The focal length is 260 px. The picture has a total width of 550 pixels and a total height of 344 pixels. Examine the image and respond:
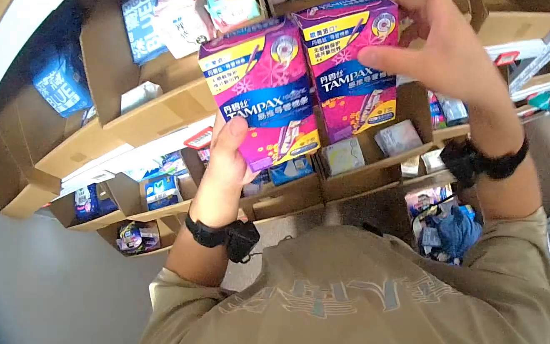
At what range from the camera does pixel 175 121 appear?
403 millimetres

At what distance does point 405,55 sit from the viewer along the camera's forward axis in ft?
0.531

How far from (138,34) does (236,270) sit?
1.487 m

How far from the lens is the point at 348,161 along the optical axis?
63.7cm

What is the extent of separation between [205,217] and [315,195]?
2.171 feet

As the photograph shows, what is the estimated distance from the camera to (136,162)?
71.8 cm

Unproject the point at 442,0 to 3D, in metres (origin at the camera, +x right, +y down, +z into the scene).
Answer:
(0.121, -0.132, 0.133)

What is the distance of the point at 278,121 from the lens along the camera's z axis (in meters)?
0.236

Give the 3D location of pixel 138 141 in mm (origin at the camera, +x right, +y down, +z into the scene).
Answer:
(-256, -47, 423)

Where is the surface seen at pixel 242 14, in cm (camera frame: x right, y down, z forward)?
(-7.9, -29.8, 42.9)

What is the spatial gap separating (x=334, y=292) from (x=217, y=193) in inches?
7.01

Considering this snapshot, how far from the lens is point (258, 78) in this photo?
0.197 metres

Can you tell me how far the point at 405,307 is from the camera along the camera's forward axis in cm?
21.2

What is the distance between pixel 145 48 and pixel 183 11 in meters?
0.140

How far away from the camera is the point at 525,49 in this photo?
324mm

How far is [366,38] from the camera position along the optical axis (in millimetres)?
177
